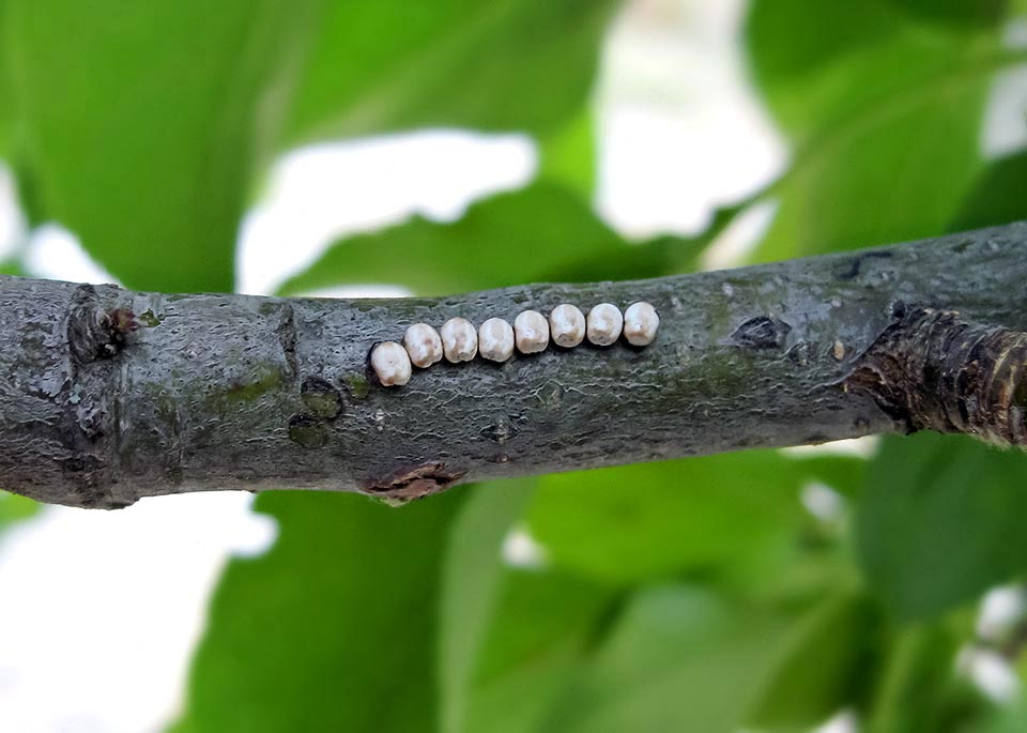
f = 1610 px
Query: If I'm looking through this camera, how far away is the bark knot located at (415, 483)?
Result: The bark knot located at (415, 483) sits about 0.083 metres away.
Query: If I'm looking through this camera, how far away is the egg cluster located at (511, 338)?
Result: The egg cluster located at (511, 338) sits about 0.083 metres away.
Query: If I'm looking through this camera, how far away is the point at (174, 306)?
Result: The point at (174, 306) sits about 0.082 metres away.
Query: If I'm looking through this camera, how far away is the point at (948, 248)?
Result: The point at (948, 248) sits about 0.088 metres away.
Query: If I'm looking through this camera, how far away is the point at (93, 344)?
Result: The point at (93, 344) sits about 0.078 metres away.
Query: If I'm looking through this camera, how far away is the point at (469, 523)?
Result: The point at (469, 523) sits about 0.116 metres away.
